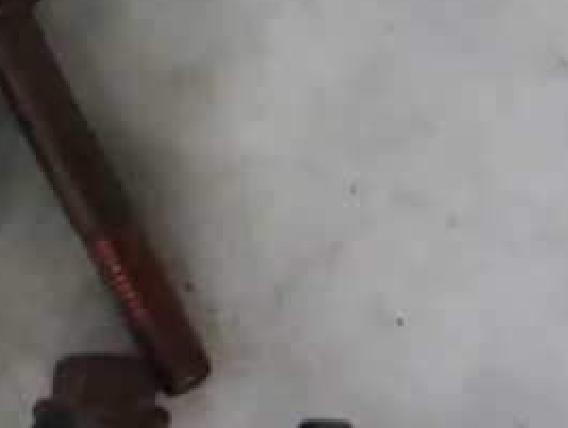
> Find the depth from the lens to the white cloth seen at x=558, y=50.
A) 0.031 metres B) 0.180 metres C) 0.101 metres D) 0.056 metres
B)
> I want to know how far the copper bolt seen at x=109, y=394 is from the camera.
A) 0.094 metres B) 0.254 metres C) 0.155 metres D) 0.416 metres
C)
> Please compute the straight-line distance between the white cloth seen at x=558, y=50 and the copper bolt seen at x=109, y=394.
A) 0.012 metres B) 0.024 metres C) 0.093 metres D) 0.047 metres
C)
